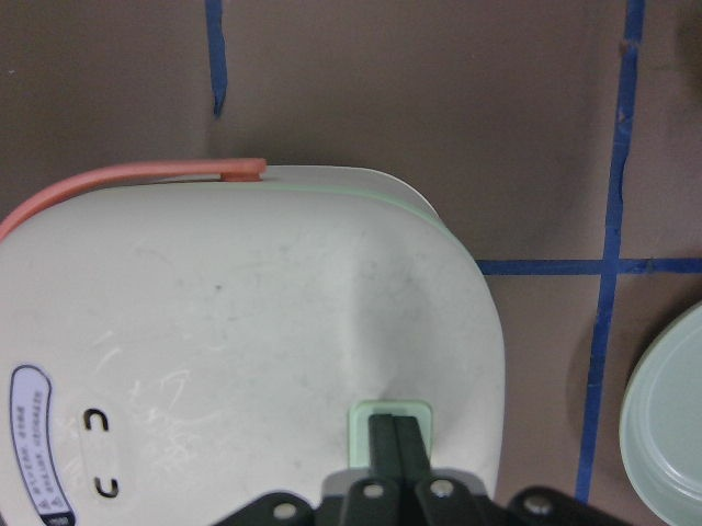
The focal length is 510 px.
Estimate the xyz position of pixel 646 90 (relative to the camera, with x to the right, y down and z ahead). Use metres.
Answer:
(0.167, -0.098, 0.292)

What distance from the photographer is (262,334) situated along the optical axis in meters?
0.15

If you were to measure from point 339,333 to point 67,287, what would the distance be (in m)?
0.08

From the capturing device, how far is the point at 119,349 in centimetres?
15.2

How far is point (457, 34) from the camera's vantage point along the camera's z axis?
29.1 centimetres

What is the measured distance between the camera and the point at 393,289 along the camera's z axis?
0.14 m

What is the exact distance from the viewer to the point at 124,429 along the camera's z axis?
15.8 cm

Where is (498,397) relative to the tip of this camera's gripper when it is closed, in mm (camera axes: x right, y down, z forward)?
(34, -16, 1)

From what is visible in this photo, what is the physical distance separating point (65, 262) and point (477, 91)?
0.24 m

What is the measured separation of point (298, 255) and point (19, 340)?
0.298 feet

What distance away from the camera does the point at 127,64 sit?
30.9cm

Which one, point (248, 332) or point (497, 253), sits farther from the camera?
point (497, 253)

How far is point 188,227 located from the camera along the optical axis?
14.8 cm

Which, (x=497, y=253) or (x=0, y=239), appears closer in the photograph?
(x=0, y=239)

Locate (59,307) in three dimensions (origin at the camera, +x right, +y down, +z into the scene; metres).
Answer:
(-0.089, 0.014, 0.151)

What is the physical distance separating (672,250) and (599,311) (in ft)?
0.19

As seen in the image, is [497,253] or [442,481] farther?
[497,253]

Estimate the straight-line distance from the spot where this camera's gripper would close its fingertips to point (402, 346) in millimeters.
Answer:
36

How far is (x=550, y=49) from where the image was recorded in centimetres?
29.0

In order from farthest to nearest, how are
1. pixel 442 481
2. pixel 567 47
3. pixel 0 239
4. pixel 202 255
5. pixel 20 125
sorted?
pixel 20 125
pixel 567 47
pixel 0 239
pixel 202 255
pixel 442 481

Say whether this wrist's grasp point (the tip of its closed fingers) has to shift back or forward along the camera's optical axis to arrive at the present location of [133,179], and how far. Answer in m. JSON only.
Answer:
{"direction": "forward", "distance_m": 0.023}

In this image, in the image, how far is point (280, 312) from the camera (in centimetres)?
14.7

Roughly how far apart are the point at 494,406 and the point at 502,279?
0.590ft

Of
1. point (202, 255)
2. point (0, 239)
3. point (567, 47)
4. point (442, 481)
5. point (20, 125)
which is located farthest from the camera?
point (20, 125)

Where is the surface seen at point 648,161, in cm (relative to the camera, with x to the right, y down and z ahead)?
(17.4, -5.9, 30.3)

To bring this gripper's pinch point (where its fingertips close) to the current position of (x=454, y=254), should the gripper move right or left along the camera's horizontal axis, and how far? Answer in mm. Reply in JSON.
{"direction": "right", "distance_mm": 19}

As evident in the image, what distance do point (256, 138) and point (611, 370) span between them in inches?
10.98
